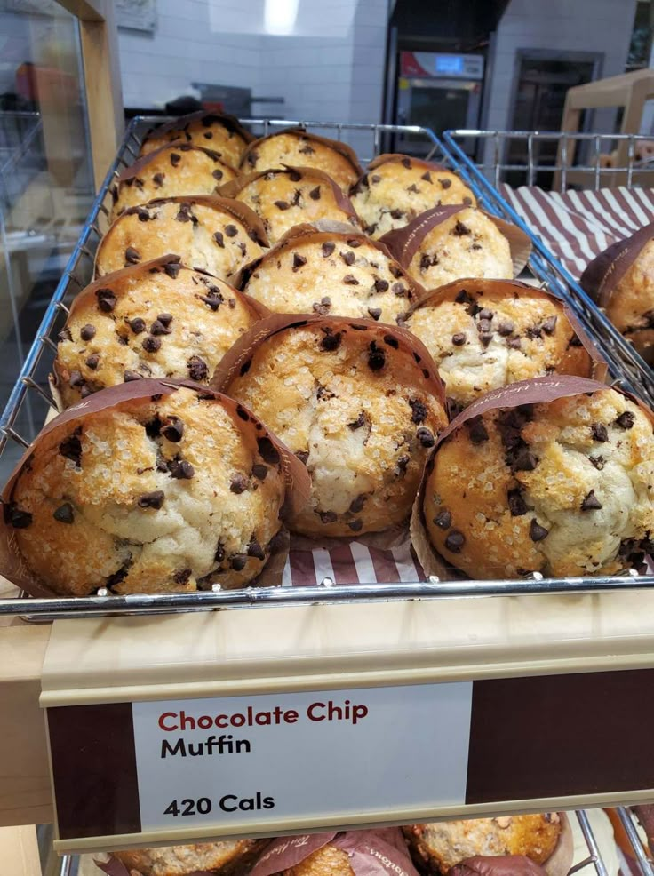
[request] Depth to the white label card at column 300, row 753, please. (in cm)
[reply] 33.1 centimeters
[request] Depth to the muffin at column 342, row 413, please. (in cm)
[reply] 40.4 centimeters
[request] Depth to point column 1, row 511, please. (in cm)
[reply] 35.6 centimeters
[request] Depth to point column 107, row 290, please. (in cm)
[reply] 44.1 centimeters
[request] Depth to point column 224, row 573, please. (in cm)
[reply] 37.0 centimeters
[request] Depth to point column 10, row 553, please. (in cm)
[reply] 35.9 centimeters
